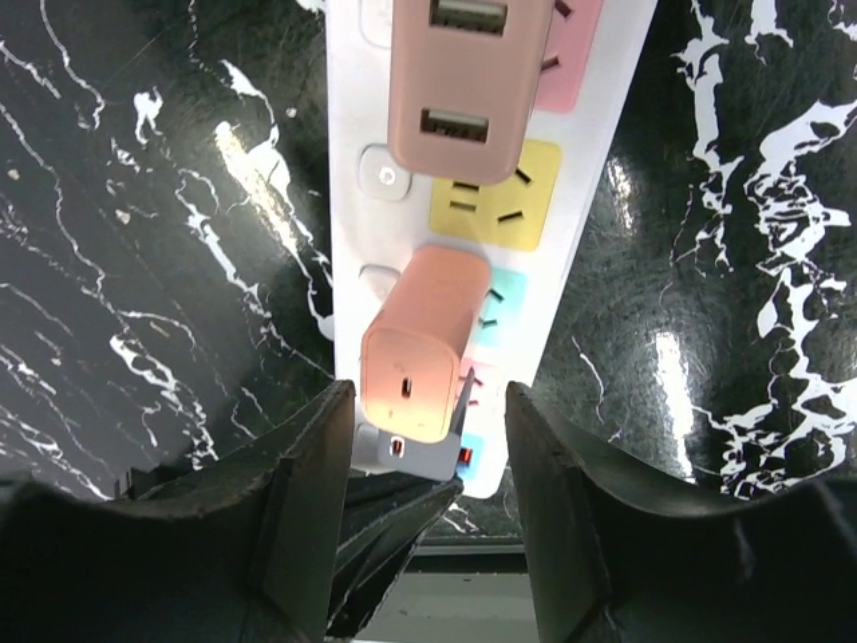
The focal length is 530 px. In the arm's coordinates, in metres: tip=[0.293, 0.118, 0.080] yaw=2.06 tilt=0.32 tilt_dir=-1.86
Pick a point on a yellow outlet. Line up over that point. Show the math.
Yellow outlet: pixel (504, 215)
Spot straight below the gripper: (427, 395)
Gap right in the image ≈ 0.014 m
Gap up in the image ≈ 0.038 m
Image right, in the arm's axes = (cos(yaw), sin(yaw)) = (cos(2.06), sin(2.06)) = (-0.470, 0.883)
Image up, in the arm's axes = (-sin(yaw), cos(yaw)) = (-0.883, -0.470)
Move = gap right × image right + gap up × image up = 0.014 × (-0.470, 0.883) + 0.038 × (-0.883, -0.470) = (-0.040, -0.005) m
Goal = tip + move = (0.293, 0.118) + (-0.040, -0.005) = (0.253, 0.113) m
Length of the move = √((-0.040)² + (-0.005)²) = 0.040 m
Already lined up (within 0.02 m)? 0.040 ≥ 0.02, so no
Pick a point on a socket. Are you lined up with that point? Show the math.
Socket: pixel (469, 56)
Spot straight below the gripper: (427, 395)
Gap right in the image ≈ 0.010 m
Gap up in the image ≈ 0.089 m
Image right, in the arm's axes = (cos(yaw), sin(yaw)) = (cos(2.06), sin(2.06)) = (-0.470, 0.883)
Image up, in the arm's axes = (-sin(yaw), cos(yaw)) = (-0.883, -0.470)
Move = gap right × image right + gap up × image up = 0.010 × (-0.470, 0.883) + 0.089 × (-0.883, -0.470) = (-0.083, -0.033) m
Goal = tip + move = (0.293, 0.118) + (-0.083, -0.033) = (0.210, 0.085) m
Length of the move = √((-0.083)² + (-0.033)²) = 0.089 m
Lined up (within 0.02 m)? 0.089 ≥ 0.02, so no
